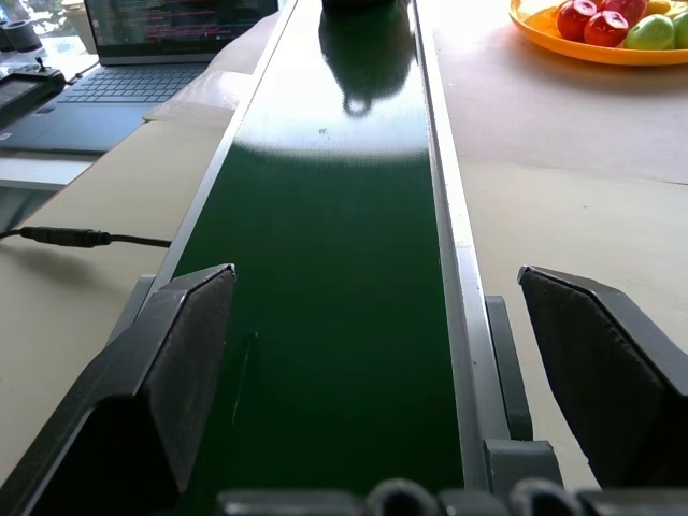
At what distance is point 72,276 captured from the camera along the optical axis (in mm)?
215

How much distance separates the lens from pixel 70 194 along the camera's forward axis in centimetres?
27.0

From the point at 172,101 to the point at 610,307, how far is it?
365 millimetres

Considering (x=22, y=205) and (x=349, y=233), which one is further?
(x=22, y=205)

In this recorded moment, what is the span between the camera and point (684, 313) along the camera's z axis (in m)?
0.164

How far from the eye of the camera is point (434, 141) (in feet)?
0.536

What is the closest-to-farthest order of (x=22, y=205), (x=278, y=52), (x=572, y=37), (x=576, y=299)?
(x=576, y=299), (x=278, y=52), (x=572, y=37), (x=22, y=205)

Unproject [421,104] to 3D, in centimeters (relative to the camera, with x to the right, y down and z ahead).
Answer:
(3.4, -6.6, 18.1)

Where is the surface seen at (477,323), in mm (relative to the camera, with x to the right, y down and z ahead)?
(35, 17, 111)

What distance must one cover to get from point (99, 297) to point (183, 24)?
544 millimetres

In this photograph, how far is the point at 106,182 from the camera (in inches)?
10.78

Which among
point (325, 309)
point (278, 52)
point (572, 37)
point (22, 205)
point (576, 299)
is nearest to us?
point (576, 299)

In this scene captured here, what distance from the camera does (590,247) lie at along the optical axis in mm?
193

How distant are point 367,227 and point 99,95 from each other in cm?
60.9

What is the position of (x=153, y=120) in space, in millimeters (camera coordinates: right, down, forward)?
(-148, -108, 331)

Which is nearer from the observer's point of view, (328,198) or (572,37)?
(328,198)

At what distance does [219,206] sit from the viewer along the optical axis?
0.150 metres

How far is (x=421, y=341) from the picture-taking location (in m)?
0.109

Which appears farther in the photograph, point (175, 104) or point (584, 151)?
point (175, 104)

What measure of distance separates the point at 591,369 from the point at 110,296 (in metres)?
0.201

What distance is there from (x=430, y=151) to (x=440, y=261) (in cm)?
5.4

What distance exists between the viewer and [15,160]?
1.611ft

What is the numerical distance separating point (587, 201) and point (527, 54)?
203mm
